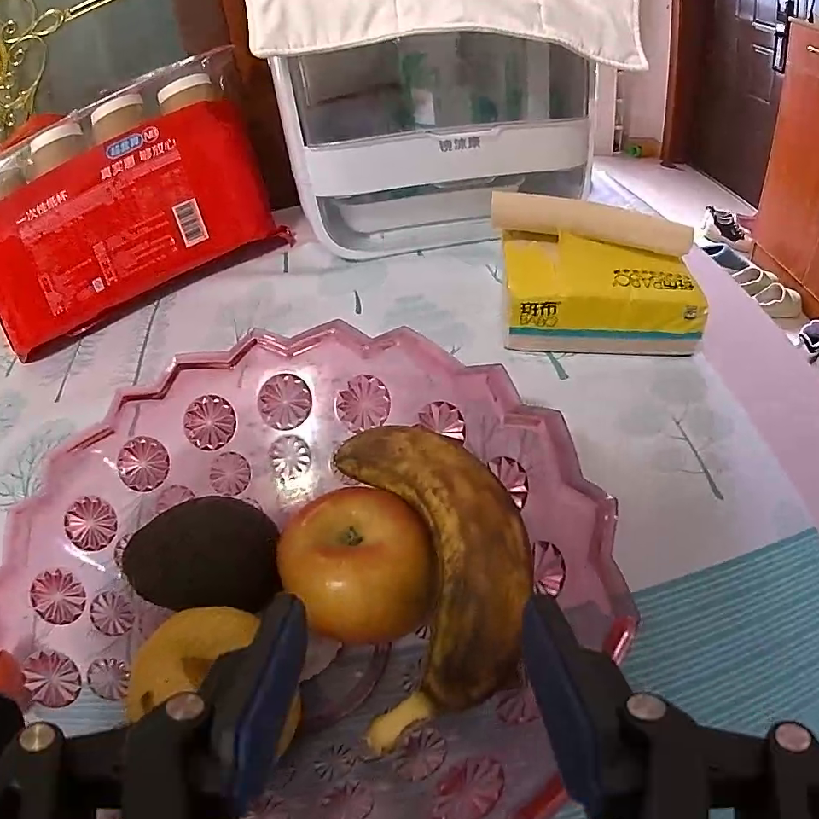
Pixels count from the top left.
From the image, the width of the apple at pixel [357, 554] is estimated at 6 centimetres.
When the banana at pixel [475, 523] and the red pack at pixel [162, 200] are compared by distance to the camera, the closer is the banana.
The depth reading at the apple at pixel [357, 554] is 19 centimetres.
